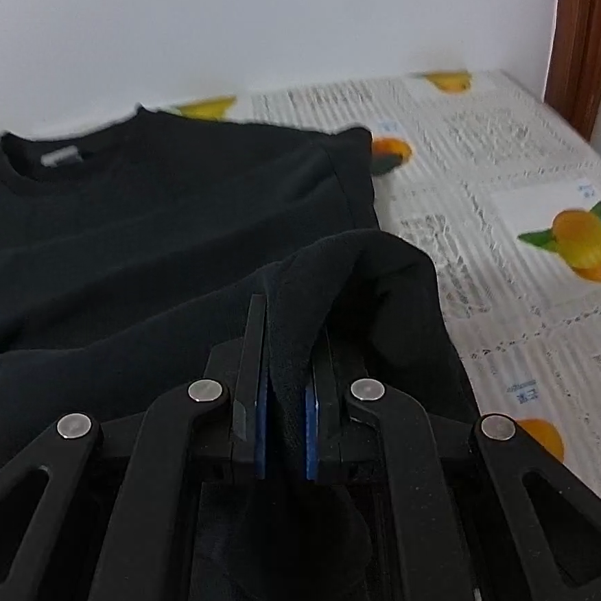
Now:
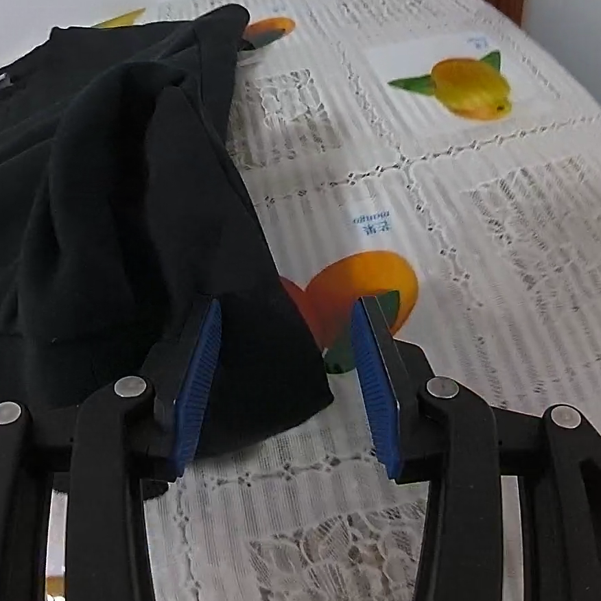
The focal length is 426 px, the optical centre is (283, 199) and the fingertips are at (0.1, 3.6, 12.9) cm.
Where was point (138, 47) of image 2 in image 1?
[251, 158]
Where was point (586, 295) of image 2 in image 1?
out of view
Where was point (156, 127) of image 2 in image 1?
[385, 321]
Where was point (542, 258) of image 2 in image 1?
out of view
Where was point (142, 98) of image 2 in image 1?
[369, 283]
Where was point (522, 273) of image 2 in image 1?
out of view
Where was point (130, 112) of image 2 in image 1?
[360, 300]
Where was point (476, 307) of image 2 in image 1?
out of view
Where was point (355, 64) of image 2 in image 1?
[486, 212]
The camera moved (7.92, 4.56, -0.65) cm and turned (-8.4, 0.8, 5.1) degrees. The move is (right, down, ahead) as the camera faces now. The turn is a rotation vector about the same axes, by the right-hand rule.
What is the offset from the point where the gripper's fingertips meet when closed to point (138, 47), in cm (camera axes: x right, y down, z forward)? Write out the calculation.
Same point in image 1: (251, 158)
Lens distortion: too large to triangulate
Depth ≈ 30.7 cm
Right of the camera ≈ -11.5 cm
Down from the camera ≈ -12.0 cm
From the fingertips = (right, down, depth) − fingertips = (-11.5, -12.0, 30.7) − (0.1, 3.6, 12.9) = (-11.6, -15.6, 17.8) cm
Between the fingers? no
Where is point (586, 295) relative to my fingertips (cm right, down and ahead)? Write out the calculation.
Same point in image 1: out of view, so can't triangulate
Depth ≈ 13.8 cm
Right of the camera ≈ 12.4 cm
Down from the camera ≈ 3.9 cm
From the fingertips = (right, down, depth) − fingertips = (12.4, 3.9, 13.8) − (0.1, 3.6, 12.9) = (12.3, 0.3, 0.9) cm
Between the fingers? no
